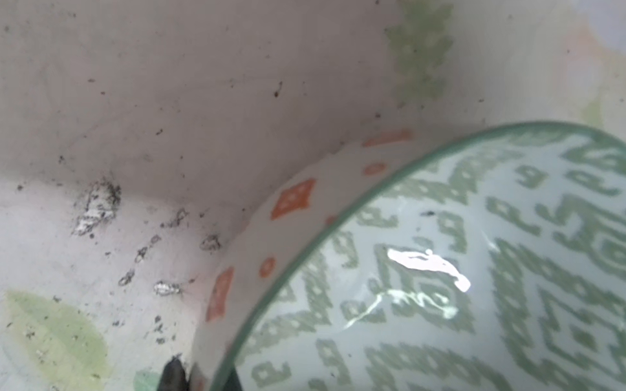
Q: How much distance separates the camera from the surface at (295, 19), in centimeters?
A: 12.1 centimeters
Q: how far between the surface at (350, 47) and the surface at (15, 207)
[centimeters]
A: 10.6 centimeters
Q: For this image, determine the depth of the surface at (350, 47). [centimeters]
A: 13.1 centimeters
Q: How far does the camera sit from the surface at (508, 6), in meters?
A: 0.146 meters
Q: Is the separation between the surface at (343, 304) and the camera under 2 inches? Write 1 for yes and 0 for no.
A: 0
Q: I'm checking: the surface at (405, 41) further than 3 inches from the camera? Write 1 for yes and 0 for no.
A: 1
